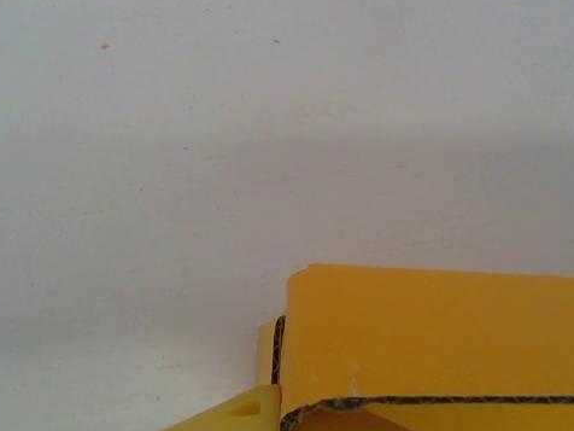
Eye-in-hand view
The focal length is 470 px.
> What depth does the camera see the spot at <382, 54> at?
229 mm.
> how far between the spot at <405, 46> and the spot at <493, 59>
44 mm.
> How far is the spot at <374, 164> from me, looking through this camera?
215 mm.
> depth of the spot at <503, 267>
211 mm.
